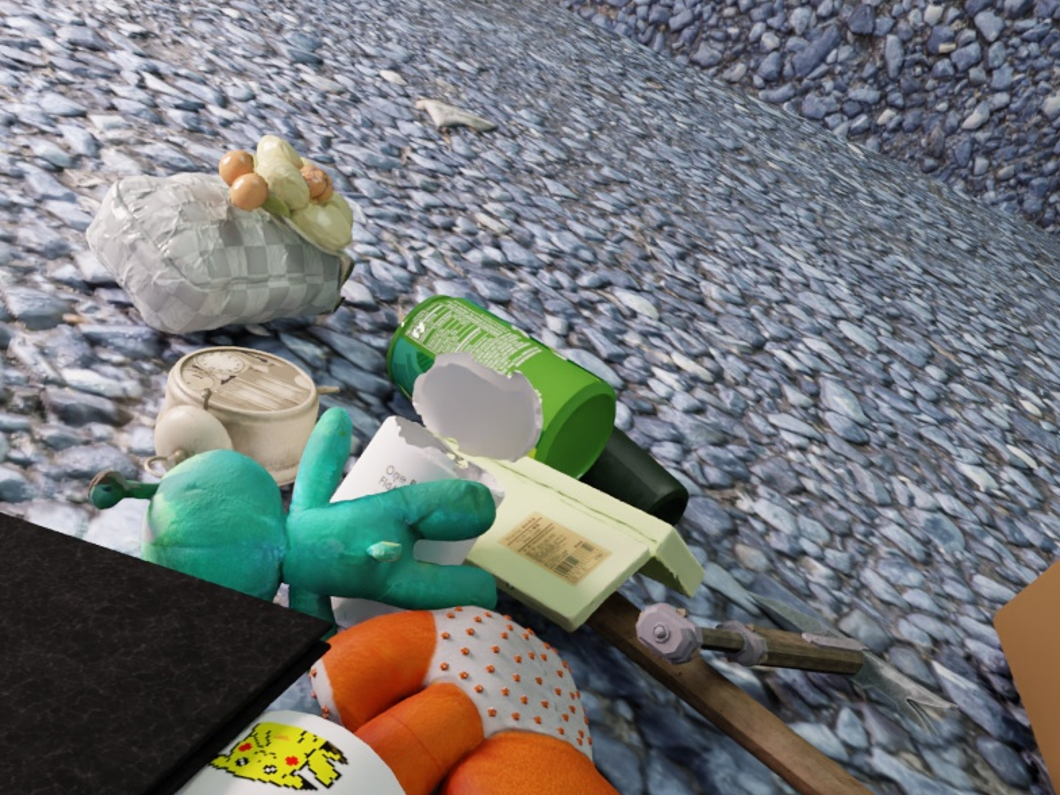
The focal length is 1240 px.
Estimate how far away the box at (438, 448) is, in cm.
64.3
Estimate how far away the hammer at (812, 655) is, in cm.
70.1
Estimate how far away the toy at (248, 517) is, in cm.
57.4
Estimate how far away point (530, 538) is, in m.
0.683
